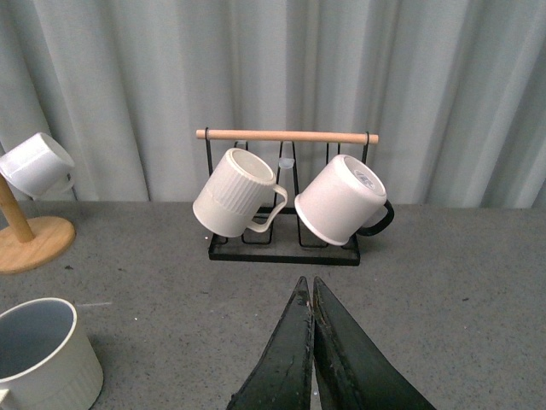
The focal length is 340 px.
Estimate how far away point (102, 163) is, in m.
0.604
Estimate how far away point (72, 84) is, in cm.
51.6
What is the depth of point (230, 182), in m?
0.422
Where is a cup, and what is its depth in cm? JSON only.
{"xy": [241, 183], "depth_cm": 41.8}
